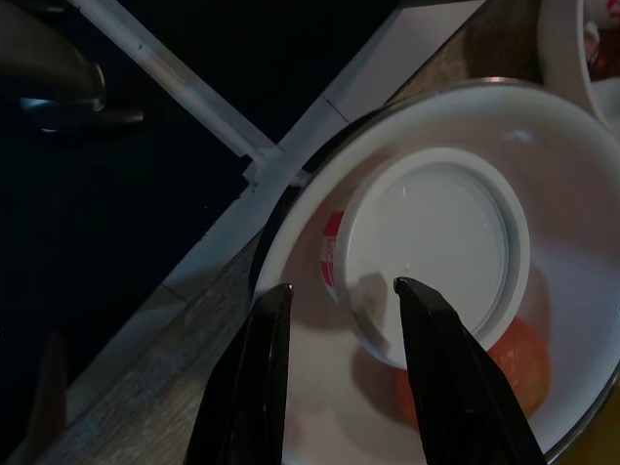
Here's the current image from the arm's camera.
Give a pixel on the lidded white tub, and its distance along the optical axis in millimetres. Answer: [427, 251], 127 millimeters
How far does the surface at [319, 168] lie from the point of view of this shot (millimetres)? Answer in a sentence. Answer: The estimated depth of the surface at [319, 168] from the camera is 109 millimeters.
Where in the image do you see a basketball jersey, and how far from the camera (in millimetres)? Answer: This photo doesn't show any basketball jersey.
